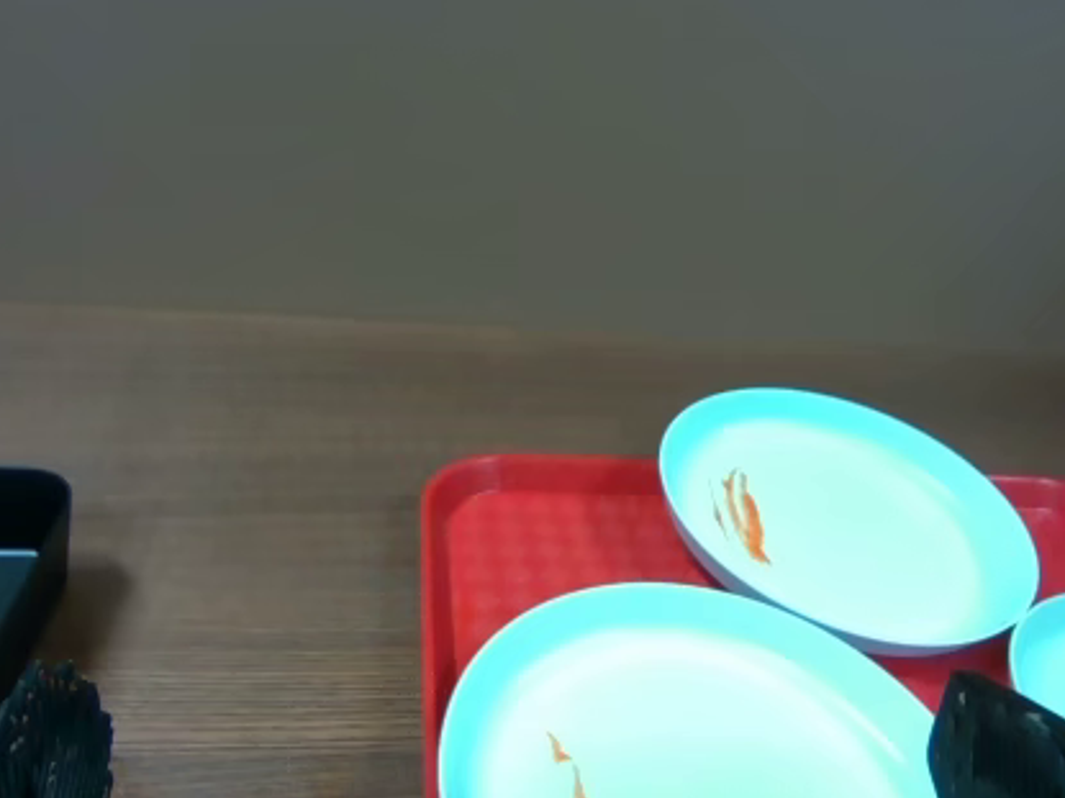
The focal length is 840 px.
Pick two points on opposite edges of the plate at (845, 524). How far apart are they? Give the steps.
Real span ≈ 18.1 cm
Edge pixels: (666, 437), (1031, 602)
Apparent span = √((1031 − 666)² + (602 − 437)²) = 401 px
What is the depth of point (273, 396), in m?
0.49
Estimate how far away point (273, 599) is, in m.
0.35
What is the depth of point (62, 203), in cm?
54.5
